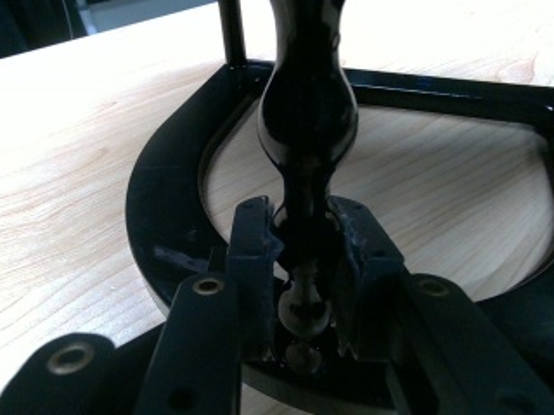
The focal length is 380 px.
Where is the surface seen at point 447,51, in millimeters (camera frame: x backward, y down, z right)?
(-327, -135, 146)

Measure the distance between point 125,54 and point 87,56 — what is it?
1.57 inches

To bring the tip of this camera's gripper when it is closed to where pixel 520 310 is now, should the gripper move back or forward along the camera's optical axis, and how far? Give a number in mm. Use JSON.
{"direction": "forward", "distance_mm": 26}

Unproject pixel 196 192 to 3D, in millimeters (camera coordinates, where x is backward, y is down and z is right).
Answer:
(-198, -8, -43)

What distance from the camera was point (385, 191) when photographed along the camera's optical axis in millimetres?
205

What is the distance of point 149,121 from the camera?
269 millimetres

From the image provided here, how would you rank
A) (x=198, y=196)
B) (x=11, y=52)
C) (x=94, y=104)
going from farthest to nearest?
(x=11, y=52)
(x=94, y=104)
(x=198, y=196)

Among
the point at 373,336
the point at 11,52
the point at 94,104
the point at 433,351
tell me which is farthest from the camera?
the point at 11,52

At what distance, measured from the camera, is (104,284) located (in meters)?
0.170

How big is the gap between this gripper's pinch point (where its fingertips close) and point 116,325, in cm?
9.3

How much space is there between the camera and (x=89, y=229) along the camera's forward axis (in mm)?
195

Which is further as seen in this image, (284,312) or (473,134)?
(473,134)

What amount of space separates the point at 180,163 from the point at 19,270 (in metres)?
0.097

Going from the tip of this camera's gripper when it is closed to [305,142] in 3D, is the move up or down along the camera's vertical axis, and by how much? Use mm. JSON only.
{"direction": "up", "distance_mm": 20}

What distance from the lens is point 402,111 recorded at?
0.855ft

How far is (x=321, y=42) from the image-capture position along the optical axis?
6.7 centimetres

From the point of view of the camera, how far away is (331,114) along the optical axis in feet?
0.233

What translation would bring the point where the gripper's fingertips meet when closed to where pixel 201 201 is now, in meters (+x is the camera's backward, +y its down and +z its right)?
(-0.081, -0.011, -0.044)

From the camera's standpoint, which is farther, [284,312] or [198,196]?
[198,196]

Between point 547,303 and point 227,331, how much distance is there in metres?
0.136

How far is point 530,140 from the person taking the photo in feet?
0.758

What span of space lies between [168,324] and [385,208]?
0.507ft

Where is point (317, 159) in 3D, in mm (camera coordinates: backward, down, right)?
(-74, -9, 8)

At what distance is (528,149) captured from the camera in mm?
225

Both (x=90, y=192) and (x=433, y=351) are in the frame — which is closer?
(x=433, y=351)

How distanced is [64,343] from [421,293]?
0.206 ft

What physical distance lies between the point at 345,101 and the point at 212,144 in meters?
0.171
